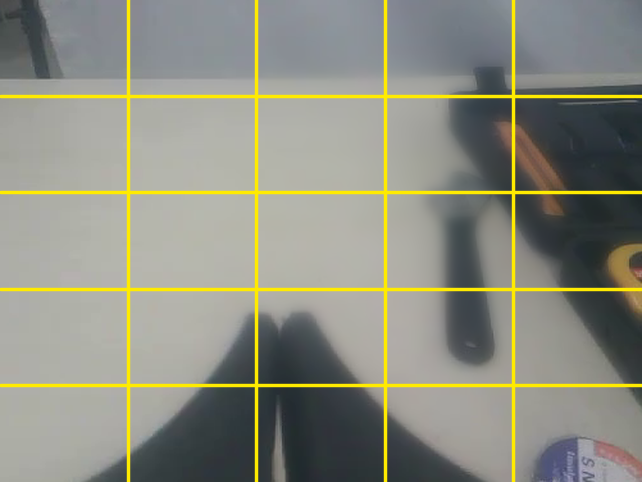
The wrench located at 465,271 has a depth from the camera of 388 mm.
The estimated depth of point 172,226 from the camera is 438 mm.
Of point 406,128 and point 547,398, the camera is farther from point 406,128.
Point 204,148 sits 503 mm from the camera.
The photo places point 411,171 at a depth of 478 mm.
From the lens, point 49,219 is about 446 mm away.
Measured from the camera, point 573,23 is 672 mm away.
